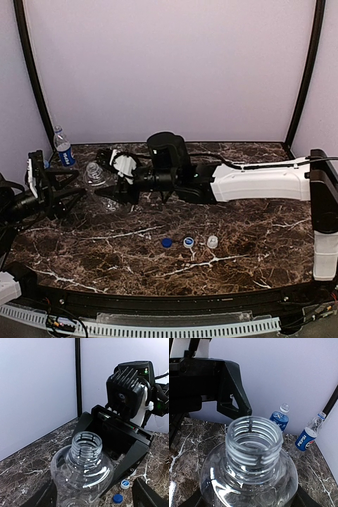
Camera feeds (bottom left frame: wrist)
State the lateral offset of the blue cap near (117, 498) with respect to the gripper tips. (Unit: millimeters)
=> 76 millimeters to the right
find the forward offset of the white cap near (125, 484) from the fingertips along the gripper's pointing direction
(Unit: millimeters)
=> 204 millimeters
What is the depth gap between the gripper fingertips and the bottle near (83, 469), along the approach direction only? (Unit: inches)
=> 0.7 inches
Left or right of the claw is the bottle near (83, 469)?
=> left
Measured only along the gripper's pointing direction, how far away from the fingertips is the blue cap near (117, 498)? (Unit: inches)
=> 5.8 inches
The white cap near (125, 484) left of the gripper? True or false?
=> false
